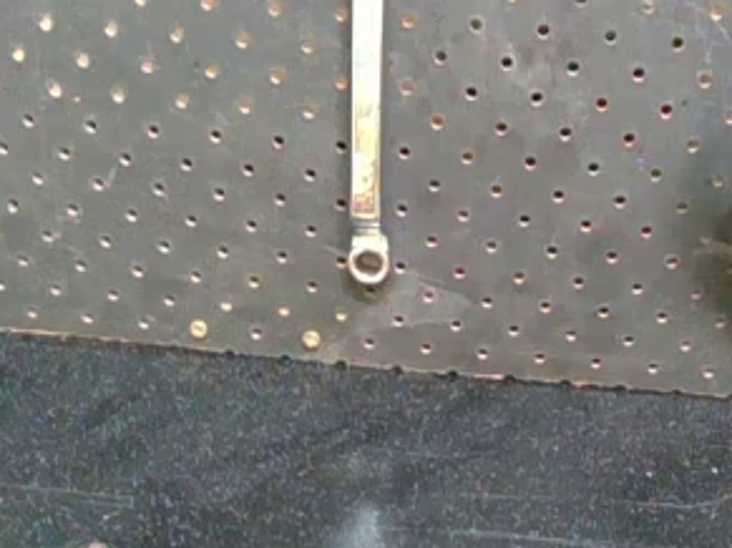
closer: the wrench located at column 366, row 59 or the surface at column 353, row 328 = The wrench located at column 366, row 59.
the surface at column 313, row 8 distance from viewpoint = 0.318 metres.
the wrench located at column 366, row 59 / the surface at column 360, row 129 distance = 0.027 metres.
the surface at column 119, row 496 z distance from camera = 0.317 metres.
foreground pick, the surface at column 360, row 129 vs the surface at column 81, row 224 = The surface at column 360, row 129.
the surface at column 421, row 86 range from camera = 0.323 metres.
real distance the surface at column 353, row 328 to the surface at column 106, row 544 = 0.134 metres.
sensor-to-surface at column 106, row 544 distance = 0.297 metres.
